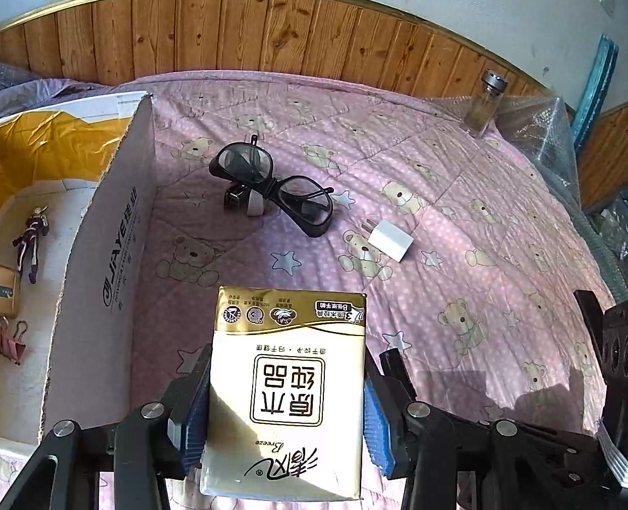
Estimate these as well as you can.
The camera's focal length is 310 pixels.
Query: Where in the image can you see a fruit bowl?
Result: I can't see the fruit bowl here.
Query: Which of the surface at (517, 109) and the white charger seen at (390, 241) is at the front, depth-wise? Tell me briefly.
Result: The white charger seen at (390, 241) is closest.
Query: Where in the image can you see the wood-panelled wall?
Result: (261, 35)
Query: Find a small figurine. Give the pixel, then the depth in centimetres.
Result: (32, 235), 23 cm
